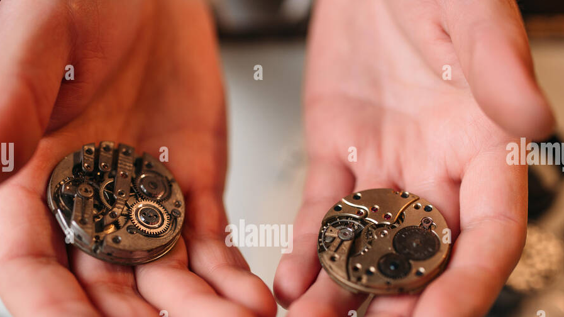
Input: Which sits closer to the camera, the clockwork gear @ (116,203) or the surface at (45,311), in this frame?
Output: The closer one is the surface at (45,311).
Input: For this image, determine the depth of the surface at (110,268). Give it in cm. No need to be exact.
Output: Somewhere near 22 centimetres.
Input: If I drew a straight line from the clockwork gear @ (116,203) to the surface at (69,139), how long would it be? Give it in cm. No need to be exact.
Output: They're about 3 centimetres apart.
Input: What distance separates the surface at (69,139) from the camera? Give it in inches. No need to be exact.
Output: The depth is 9 inches.
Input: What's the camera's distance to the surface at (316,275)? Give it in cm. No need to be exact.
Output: 22 centimetres from the camera.
